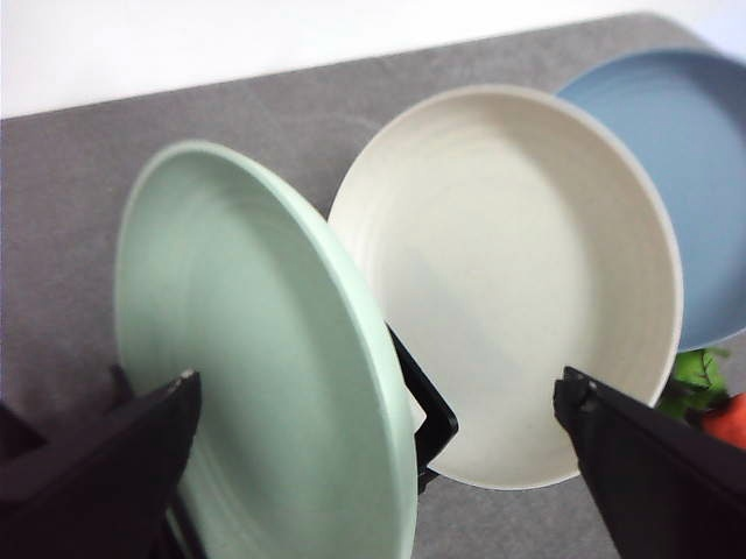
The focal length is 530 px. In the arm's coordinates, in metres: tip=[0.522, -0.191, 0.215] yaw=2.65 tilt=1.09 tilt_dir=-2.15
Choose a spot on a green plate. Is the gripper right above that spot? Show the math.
Green plate: pixel (239, 290)
Going straight down, the gripper lands at: (353, 473)
Error right in the picture ≈ -0.051 m
Error up in the picture ≈ 0.082 m
Picture right, in the arm's axes = (cos(yaw), sin(yaw)) = (cos(2.65), sin(2.65)) = (-0.882, 0.472)
Picture up, in the arm's axes = (-sin(yaw), cos(yaw)) = (-0.472, -0.882)
Move = error right * picture right + error up * picture up = -0.051 * (-0.882, 0.472) + 0.082 * (-0.472, -0.882) = (0.006, -0.096) m
Target = tip + move = (0.522, -0.191) + (0.006, -0.096) = (0.528, -0.287) m
Length of the move = sqrt(0.006^2 + (-0.096)^2) = 0.096 m
Lined up (within 0.02 m)? 0.096 >= 0.02, so no
